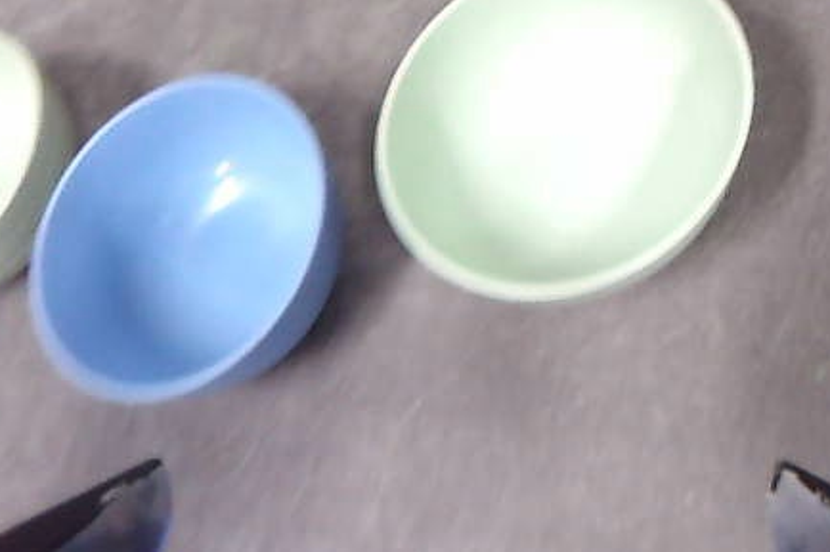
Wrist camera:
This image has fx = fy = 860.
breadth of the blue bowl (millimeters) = 135
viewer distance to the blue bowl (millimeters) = 404
